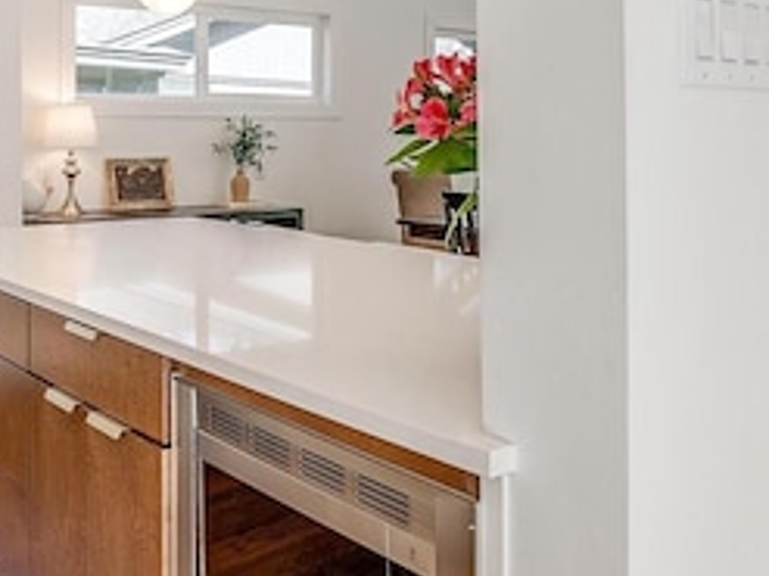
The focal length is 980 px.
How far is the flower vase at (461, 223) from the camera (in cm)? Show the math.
Endpoints: (462, 192), (462, 254)
Real size ≈ 11.3 cm
Apparent size = 254 - 192 = 62 px
Distance = focal length * real size / apparent size = 980 * 11.3 / 62 = 178.6 cm
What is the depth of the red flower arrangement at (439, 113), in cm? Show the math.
Endpoints: (434, 53), (434, 174)
Real size ≈ 18.3 cm
Apparent size = 174 - 53 = 121 px
Distance = focal length * real size / apparent size = 980 * 18.3 / 121 = 148.2 cm
